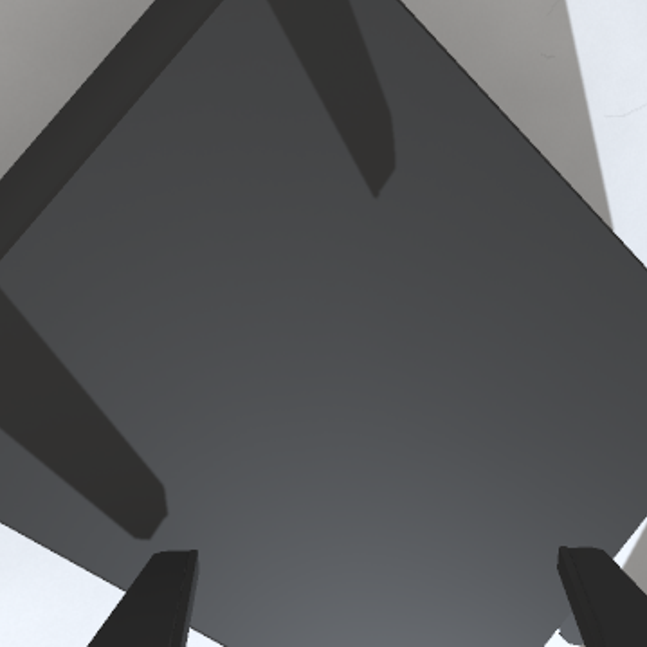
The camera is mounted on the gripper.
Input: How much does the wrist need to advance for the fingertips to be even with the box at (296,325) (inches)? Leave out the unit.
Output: 0.6
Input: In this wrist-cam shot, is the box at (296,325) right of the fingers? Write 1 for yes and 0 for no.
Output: 0
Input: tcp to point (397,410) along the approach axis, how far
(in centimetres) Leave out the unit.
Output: 2.0
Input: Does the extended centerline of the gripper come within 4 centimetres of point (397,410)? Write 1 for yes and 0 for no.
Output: 1
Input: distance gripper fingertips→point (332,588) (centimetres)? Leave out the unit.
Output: 2.3
